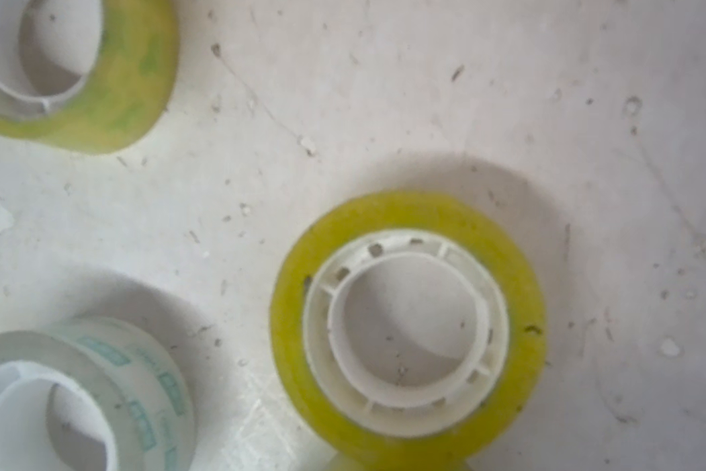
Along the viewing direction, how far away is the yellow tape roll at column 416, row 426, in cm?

8.4

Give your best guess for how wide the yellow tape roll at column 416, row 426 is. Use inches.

1.9

